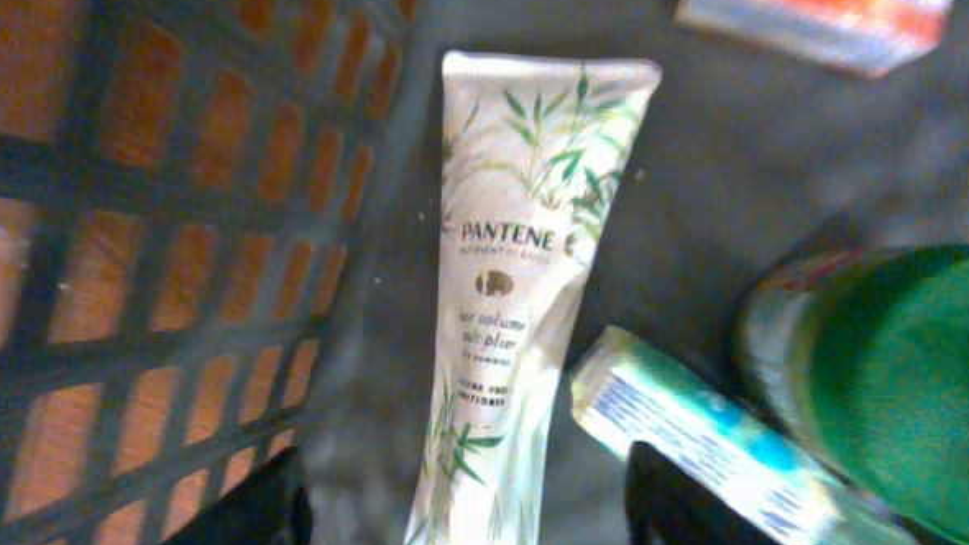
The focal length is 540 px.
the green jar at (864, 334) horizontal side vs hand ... right
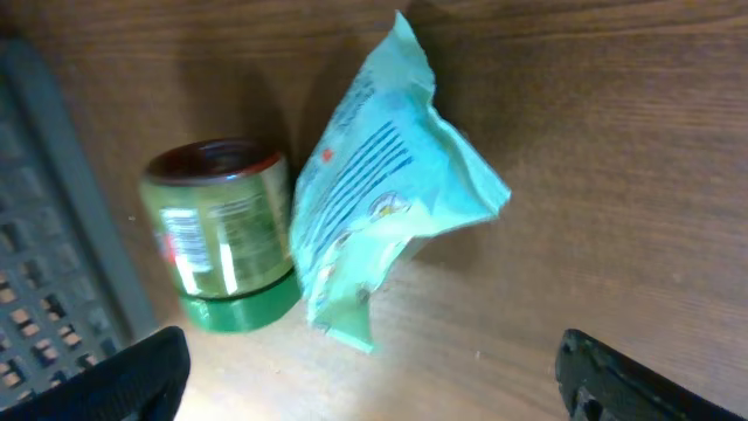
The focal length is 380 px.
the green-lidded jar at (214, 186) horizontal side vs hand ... left
